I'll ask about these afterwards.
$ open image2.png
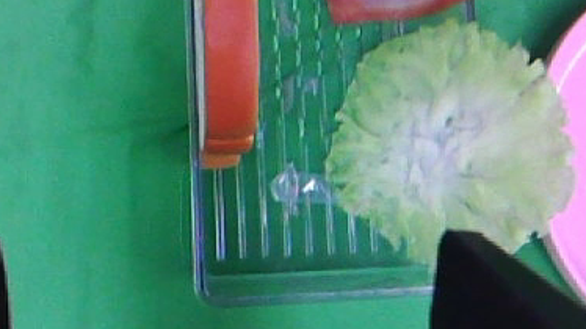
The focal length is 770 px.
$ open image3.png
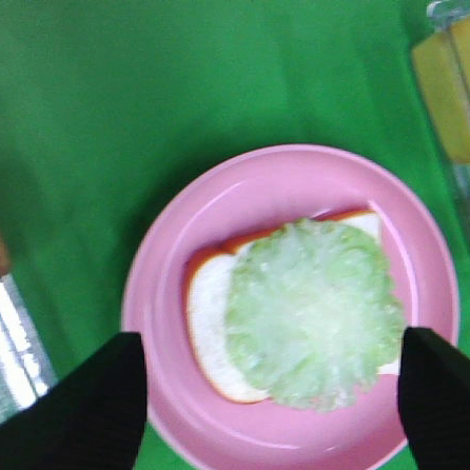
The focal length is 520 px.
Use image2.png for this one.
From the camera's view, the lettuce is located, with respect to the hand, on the right.
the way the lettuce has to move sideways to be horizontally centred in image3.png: left.
